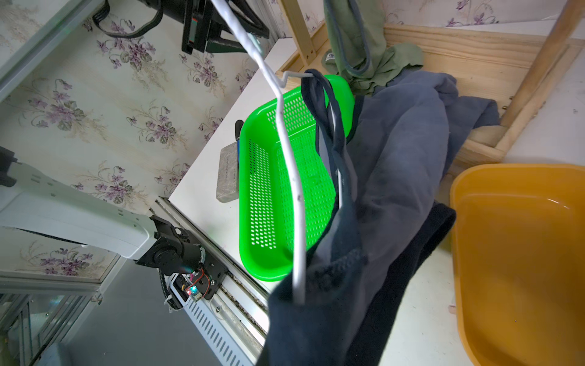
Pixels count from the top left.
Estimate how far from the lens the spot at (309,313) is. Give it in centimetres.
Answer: The spot at (309,313) sits about 7.1 centimetres away.
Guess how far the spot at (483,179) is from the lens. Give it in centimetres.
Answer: Looks like 30.1 centimetres.
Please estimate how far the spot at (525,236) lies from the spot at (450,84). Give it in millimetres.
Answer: 247 millimetres or so.
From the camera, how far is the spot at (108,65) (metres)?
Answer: About 0.518 metres.
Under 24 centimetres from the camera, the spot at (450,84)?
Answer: no
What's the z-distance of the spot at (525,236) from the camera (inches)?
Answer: Approximately 11.2 inches.
